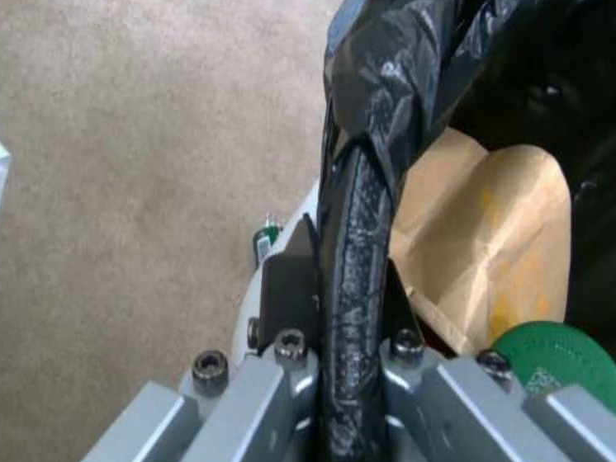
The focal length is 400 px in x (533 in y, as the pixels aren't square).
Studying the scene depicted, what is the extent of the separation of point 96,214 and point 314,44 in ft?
2.11

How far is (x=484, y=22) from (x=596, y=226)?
6.03 inches

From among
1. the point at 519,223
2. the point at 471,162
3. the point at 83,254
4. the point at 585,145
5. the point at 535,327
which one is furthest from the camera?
the point at 83,254

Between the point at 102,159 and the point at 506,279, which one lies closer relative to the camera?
the point at 506,279

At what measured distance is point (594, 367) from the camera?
0.391 feet

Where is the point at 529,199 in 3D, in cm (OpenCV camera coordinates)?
(8.2, -0.9, 15.4)

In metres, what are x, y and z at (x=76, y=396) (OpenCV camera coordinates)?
(-0.277, 0.148, 0.457)

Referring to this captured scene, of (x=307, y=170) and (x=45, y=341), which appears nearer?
(x=45, y=341)

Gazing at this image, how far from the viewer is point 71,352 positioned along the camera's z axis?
475 millimetres

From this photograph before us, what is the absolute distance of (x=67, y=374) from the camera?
1.518ft

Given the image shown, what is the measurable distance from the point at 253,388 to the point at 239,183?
0.66 metres

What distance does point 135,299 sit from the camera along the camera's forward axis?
541mm

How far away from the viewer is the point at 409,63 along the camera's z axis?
0.08m

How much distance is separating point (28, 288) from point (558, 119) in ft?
1.84

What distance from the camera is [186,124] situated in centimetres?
72.0

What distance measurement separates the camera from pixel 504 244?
0.489 ft

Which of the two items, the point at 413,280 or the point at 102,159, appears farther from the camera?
the point at 102,159

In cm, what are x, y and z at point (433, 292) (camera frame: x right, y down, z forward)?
(4.4, 1.7, 14.5)

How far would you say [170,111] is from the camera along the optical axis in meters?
0.72

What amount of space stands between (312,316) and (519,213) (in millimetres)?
98

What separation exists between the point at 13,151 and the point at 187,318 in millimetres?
309

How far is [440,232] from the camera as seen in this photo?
0.16 meters

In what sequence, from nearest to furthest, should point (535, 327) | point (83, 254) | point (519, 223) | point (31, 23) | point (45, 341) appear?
point (535, 327) → point (519, 223) → point (45, 341) → point (83, 254) → point (31, 23)
